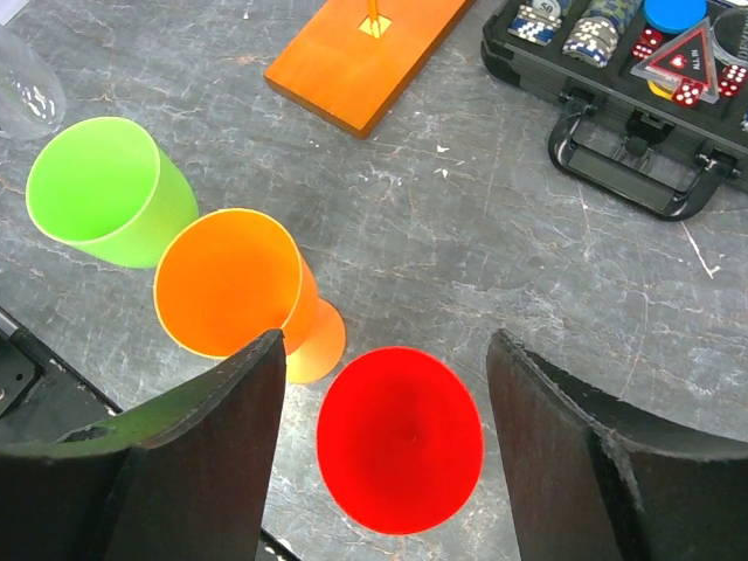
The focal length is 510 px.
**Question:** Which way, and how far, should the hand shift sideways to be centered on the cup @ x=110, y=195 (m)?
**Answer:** My estimate is 0.190m to the left.

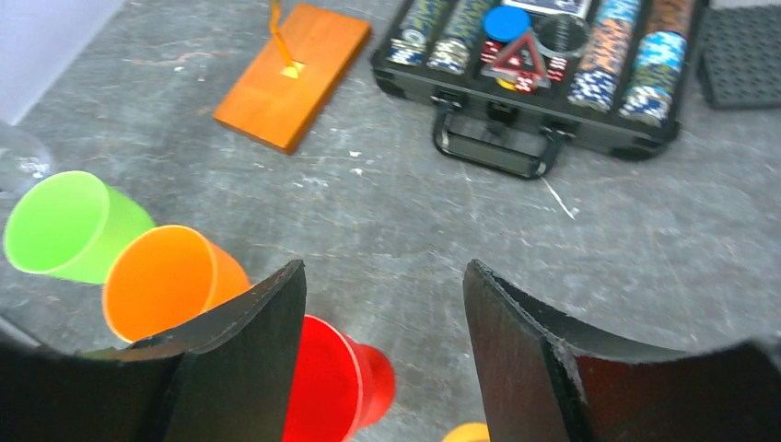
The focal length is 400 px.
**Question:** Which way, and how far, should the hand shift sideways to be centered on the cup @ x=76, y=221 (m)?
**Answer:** My estimate is 0.268m to the left.

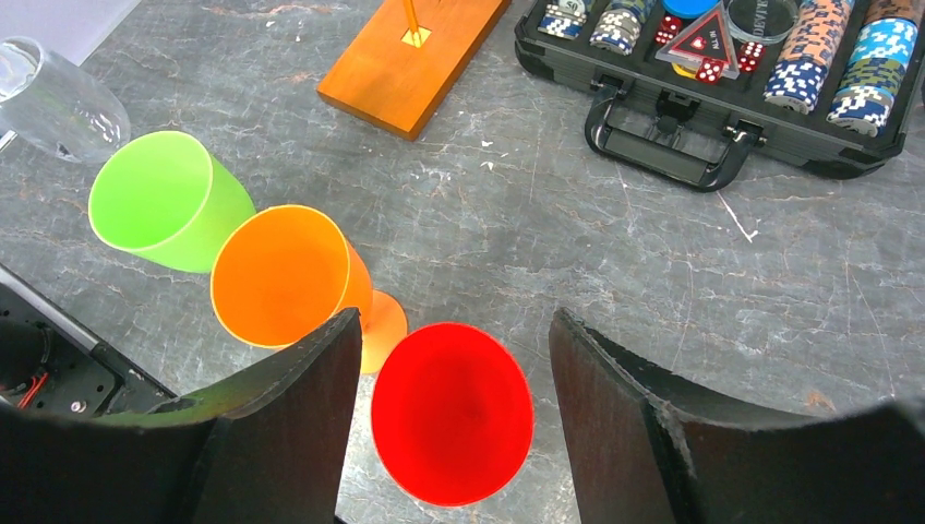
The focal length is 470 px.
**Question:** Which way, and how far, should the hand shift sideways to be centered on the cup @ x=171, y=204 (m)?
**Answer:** My estimate is 0.207m to the left.

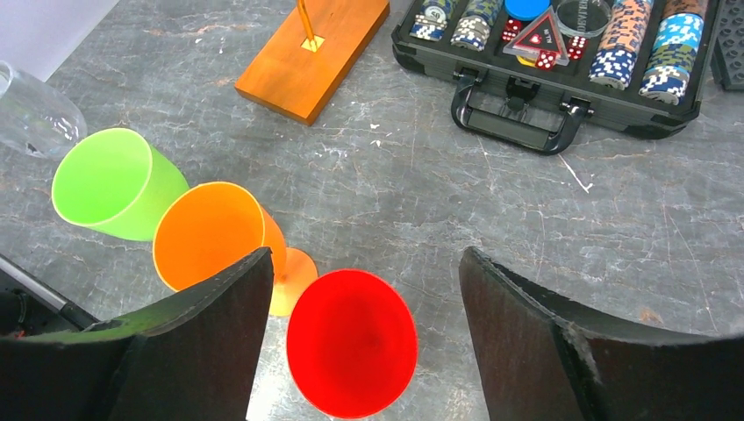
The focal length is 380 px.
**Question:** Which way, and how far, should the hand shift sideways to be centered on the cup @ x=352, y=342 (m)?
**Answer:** My estimate is 0.010m to the left.

